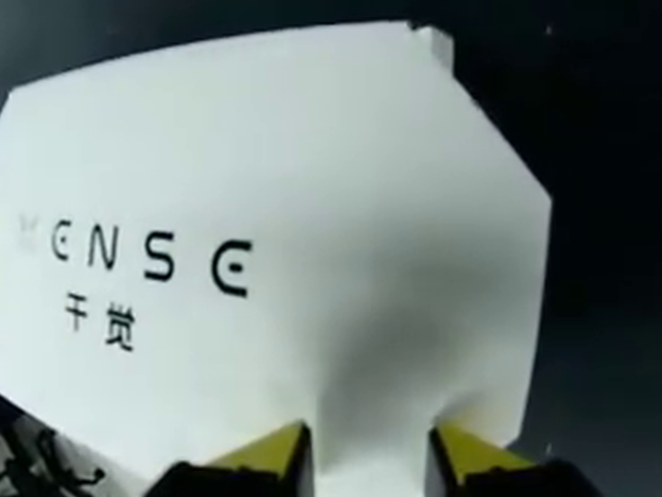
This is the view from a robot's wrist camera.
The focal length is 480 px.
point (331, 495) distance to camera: 11.2 cm.
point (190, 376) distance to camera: 12.5 cm.
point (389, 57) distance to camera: 11.5 cm.
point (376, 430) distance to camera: 10.7 cm.
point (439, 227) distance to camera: 10.6 cm.
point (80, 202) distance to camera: 14.5 cm.
